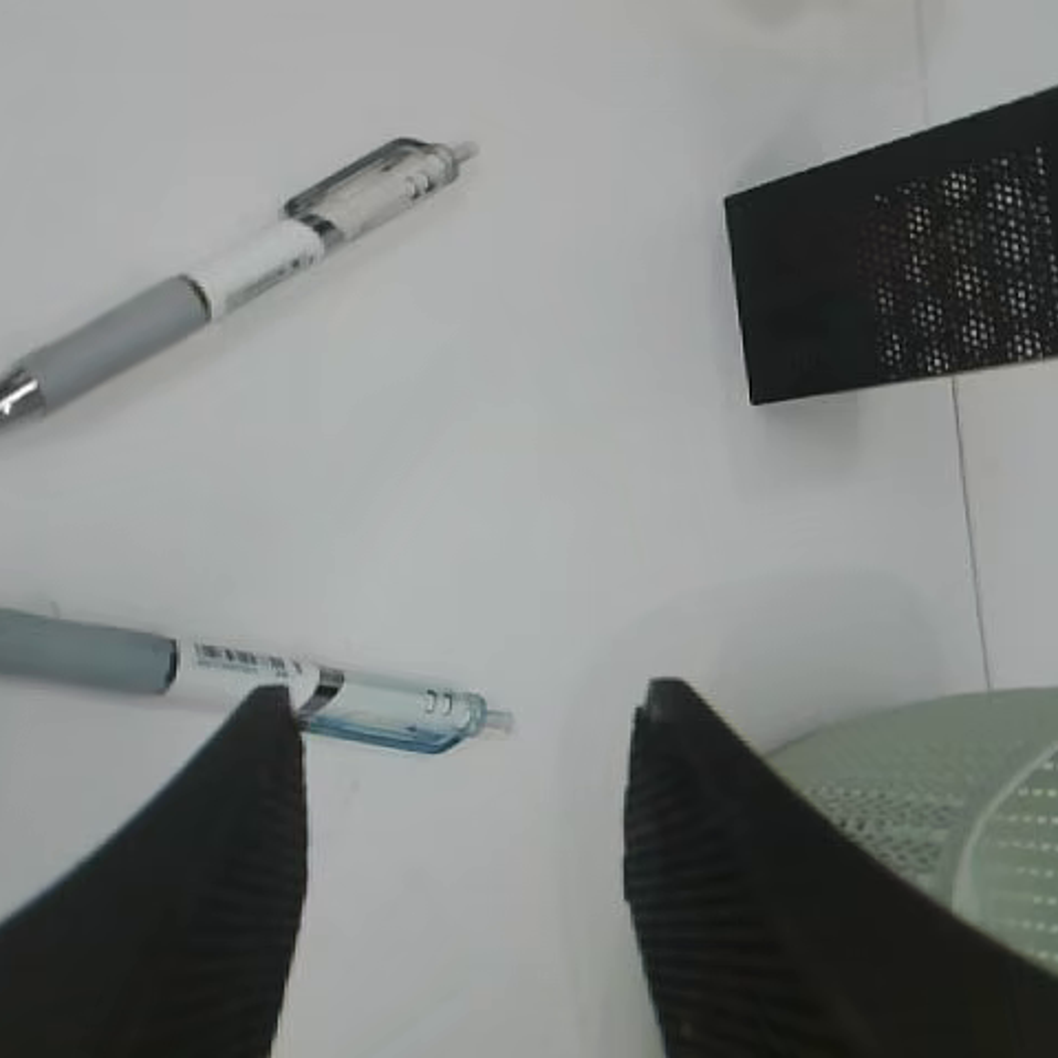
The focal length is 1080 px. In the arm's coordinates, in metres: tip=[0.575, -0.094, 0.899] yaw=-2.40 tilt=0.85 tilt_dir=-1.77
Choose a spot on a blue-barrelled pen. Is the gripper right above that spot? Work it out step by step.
Blue-barrelled pen: at (173, 657)
Going straight down, the gripper lands at: (49, 639)
Gap right in the image ≈ 0.024 m
Gap up in the image ≈ -0.005 m
Image right, in the arm's axes = (cos(yaw), sin(yaw)) = (cos(-2.40), sin(-2.40)) = (-0.737, -0.675)
Image up, in the arm's axes = (-sin(yaw), cos(yaw)) = (0.675, -0.737)
Move = gap right · image right + gap up · image up = 0.024 · (-0.737, -0.675) + (-0.005) · (0.675, -0.737) = (-0.021, -0.013) m
Target = tip + move = (0.575, -0.094) + (-0.021, -0.013) = (0.554, -0.107) m
Distance to move = √((-0.021)² + (-0.013)²) = 0.025 m
Lined up (within 0.02 m)? 0.025 ≥ 0.02, so no
